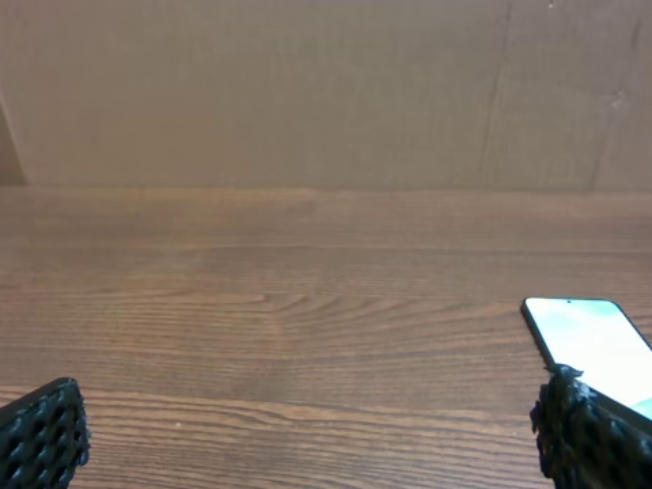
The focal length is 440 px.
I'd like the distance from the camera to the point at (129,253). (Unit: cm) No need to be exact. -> Its depth is about 47 cm.
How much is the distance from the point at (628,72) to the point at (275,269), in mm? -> Roughly 470 mm in a straight line.
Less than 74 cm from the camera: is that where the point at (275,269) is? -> Yes
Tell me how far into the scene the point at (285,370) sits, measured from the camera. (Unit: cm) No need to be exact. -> The point at (285,370) sits about 32 cm away.
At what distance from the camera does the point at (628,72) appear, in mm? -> The point at (628,72) sits about 532 mm away.
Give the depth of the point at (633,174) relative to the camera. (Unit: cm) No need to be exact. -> Looks like 59 cm.
